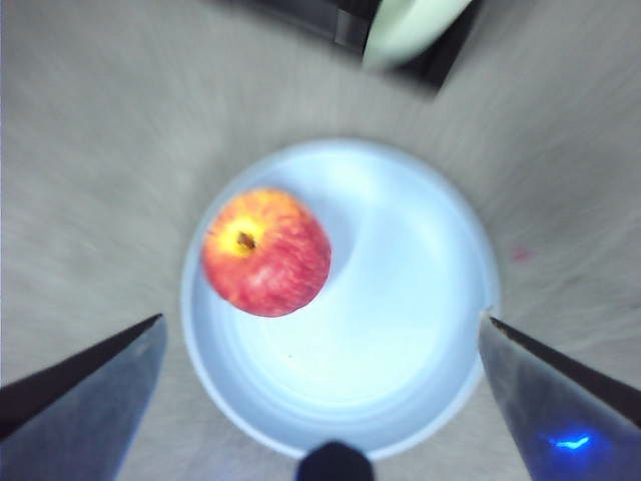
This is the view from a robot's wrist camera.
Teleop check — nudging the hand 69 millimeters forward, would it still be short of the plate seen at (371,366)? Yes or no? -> yes
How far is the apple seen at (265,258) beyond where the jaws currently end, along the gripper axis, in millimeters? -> Still 113 millimeters.
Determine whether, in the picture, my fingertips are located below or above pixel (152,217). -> The fingertips appear below pixel (152,217) in the picture.
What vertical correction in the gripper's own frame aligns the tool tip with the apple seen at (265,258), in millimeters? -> In the gripper frame, the vertical correction needed to align with the apple seen at (265,258) is 27 millimeters down.
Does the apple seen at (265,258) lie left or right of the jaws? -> Looks like left.
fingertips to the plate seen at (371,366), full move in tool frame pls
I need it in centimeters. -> Using the gripper's own axes, the move from the fingertips to the plate seen at (371,366) is 3.0 centimeters right, 12.1 centimeters down and 14.1 centimeters forward.
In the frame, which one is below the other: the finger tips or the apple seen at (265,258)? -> In the frame, the finger tips are below the apple seen at (265,258).
